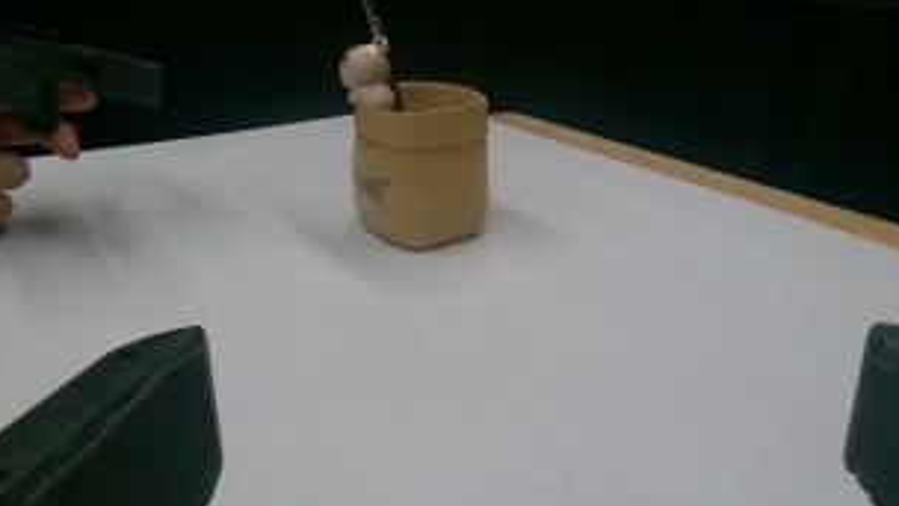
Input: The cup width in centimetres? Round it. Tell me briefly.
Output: Probably around 8 cm.
